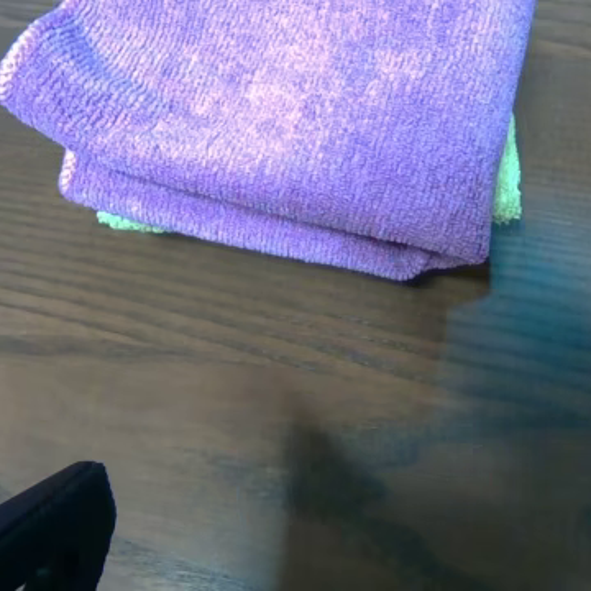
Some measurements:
Say whether I should move up or down, in my camera's view, to point at the purple cloth at pixel [281, 128].

Up

Must the jaws be moved left so they line up with the purple cloth at pixel [281, 128]? Yes or no?

Yes

Along the gripper's pointing direction, would the purple cloth at pixel [281, 128] lie beyond a 10cm advance? Yes or no?

No

